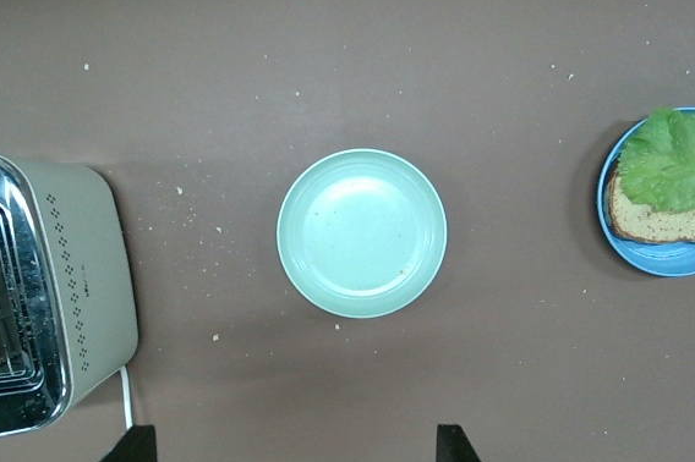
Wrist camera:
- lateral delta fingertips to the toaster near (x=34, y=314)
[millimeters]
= 240 left
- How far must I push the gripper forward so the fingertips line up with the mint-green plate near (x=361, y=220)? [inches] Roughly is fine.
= 16
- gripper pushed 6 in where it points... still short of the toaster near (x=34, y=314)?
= Yep
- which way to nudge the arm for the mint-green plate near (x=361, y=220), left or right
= right
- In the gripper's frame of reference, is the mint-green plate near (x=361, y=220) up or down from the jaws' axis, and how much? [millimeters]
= 68 up
